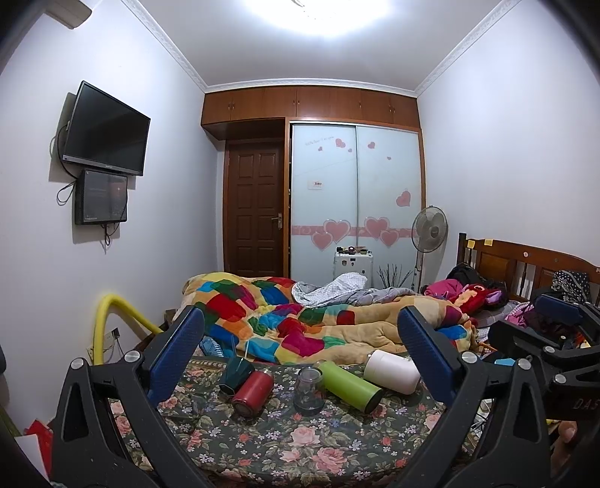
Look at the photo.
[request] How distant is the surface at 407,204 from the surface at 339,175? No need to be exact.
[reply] Around 0.8 m
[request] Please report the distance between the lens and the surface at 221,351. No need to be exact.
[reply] Around 0.8 m
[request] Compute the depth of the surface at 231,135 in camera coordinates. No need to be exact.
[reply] Around 2.8 m
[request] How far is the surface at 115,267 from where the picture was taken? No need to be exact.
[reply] Around 1.1 m
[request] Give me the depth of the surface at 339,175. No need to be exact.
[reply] Around 2.4 m
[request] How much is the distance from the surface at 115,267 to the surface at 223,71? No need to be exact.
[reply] Around 2.2 m
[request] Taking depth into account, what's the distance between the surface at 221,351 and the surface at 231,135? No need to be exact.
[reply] Around 2.8 m
